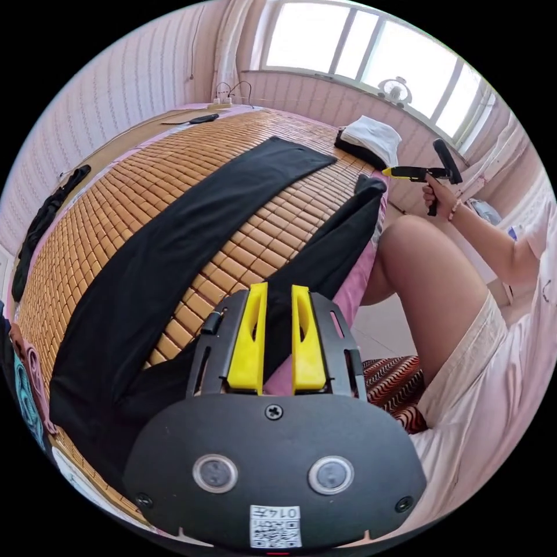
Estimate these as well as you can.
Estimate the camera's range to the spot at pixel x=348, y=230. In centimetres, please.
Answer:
27.1 cm.
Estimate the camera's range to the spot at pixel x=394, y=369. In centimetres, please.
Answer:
42.5 cm.
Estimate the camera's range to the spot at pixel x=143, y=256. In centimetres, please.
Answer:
21.4 cm.
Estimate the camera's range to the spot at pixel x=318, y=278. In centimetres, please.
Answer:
23.6 cm.
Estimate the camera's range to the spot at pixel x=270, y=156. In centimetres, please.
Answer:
38.8 cm.
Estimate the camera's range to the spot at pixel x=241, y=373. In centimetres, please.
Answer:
6.3 cm.
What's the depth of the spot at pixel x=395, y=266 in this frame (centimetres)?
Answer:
31.3 cm.
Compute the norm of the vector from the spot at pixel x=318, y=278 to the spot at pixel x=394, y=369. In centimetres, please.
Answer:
48.1 cm.
